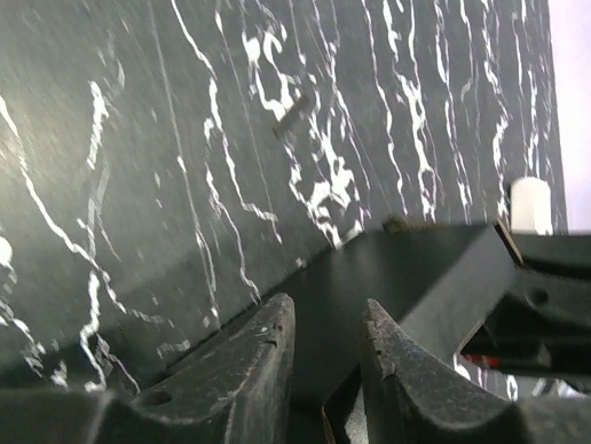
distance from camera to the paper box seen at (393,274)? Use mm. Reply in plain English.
The depth of the paper box seen at (393,274) is 198mm.

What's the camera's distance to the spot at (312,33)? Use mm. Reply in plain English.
Seen from the camera, the spot at (312,33) lies at a depth of 254mm.

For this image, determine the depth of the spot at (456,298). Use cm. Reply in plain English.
Seen from the camera, the spot at (456,298) lies at a depth of 18.3cm.

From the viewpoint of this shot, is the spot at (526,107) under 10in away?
No

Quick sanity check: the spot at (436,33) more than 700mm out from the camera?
No

